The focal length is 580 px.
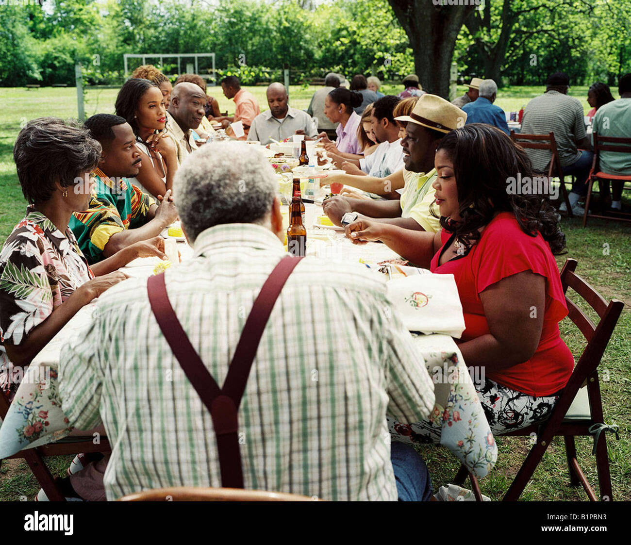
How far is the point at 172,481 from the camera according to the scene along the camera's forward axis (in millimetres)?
1224

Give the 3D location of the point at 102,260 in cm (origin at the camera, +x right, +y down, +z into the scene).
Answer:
(-102, -6, 279)

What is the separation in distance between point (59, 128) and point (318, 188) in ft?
7.51

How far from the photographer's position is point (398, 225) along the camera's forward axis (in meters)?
3.21

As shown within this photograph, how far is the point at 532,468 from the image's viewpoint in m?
2.12

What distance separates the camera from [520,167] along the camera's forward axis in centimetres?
219

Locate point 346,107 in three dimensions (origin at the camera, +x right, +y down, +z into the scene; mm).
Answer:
(390, -2057, 7262)

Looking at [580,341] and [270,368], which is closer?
[270,368]

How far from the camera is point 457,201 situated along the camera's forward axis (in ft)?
7.70

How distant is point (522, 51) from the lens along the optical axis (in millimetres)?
30750

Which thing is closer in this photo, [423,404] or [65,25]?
[423,404]

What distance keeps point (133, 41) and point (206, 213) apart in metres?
34.3

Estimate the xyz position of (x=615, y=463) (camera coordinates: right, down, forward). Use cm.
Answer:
(147, 93, 286)

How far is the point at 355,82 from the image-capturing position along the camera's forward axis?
35.1 feet

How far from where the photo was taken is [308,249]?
2953 mm

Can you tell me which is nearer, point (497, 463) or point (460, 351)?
point (460, 351)

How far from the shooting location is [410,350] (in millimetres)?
1344

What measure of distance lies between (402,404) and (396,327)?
8.5 inches

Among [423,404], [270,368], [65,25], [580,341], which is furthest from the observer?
[65,25]

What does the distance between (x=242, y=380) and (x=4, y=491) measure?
7.27ft

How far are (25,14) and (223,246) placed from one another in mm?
29439

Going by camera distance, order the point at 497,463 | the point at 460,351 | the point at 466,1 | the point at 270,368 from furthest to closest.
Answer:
the point at 466,1 → the point at 497,463 → the point at 460,351 → the point at 270,368

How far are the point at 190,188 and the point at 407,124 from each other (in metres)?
2.32
